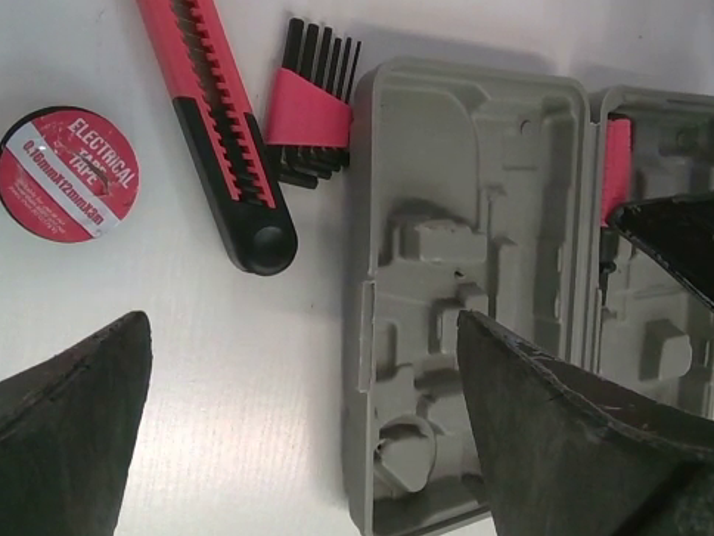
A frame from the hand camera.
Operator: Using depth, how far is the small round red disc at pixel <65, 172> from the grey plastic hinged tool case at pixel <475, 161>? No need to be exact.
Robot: approx 0.17 meters
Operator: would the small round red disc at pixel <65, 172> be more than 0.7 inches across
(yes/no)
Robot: Yes
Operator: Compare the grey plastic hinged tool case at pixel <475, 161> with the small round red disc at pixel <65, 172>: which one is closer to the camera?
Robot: The small round red disc is closest.
